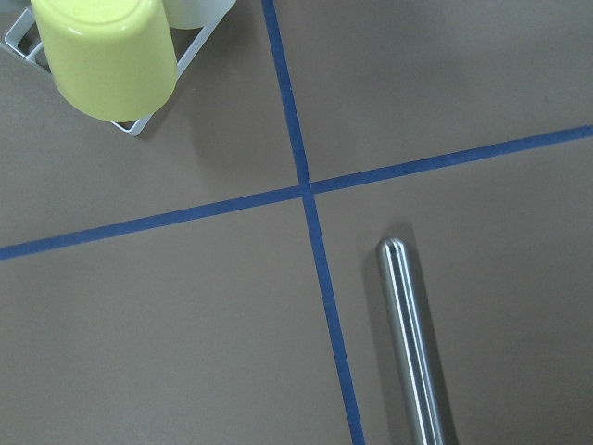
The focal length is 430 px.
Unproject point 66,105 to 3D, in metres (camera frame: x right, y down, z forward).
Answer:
(-0.191, -0.099, 0.355)

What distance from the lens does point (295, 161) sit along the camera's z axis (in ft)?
1.15

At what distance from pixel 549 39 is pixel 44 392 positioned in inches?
19.72

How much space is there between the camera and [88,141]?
0.35 metres

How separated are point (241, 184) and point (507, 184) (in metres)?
0.21

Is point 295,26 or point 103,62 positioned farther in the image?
point 295,26

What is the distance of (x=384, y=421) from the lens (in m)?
0.34

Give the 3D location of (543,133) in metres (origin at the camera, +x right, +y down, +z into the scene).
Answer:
(0.198, -0.074, 0.347)

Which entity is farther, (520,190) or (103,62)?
(520,190)

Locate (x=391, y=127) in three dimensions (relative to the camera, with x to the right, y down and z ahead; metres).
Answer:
(0.076, -0.079, 0.349)

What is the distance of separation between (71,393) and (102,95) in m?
0.25

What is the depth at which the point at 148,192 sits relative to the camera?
35.2cm

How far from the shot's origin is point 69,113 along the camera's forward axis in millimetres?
355

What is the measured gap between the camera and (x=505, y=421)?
34.1cm

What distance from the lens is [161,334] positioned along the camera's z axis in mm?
348

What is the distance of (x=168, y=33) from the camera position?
0.786 feet

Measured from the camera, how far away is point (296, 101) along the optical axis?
1.153 feet

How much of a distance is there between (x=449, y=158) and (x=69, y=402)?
1.199 ft

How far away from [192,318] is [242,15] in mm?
251

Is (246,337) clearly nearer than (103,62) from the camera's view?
No

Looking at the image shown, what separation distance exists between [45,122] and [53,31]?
182 millimetres
